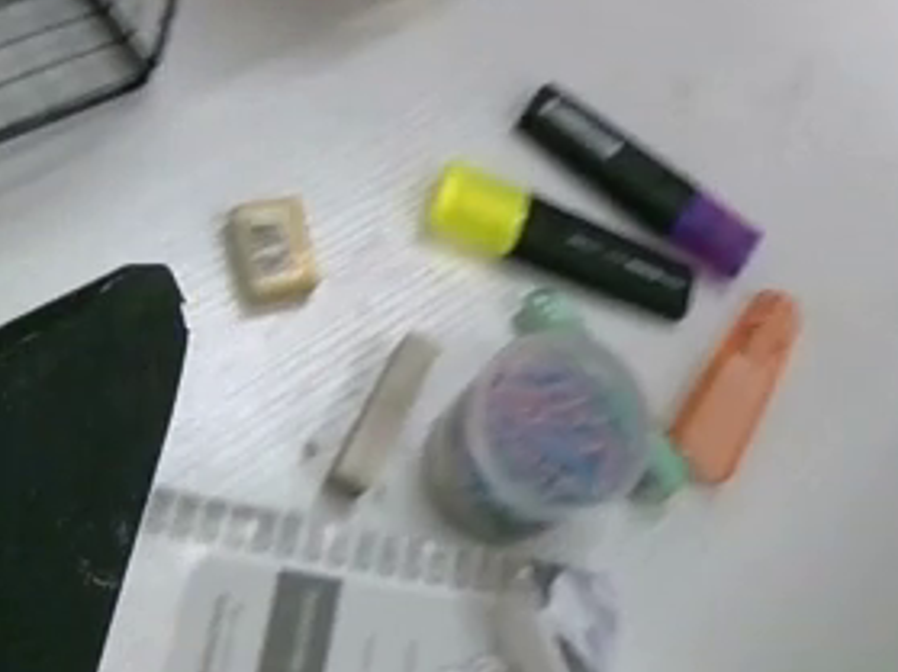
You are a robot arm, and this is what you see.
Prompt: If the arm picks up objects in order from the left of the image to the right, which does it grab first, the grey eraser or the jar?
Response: the grey eraser

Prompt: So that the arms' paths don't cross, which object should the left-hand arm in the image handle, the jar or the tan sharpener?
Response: the tan sharpener

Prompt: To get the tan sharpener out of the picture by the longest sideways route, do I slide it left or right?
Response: right

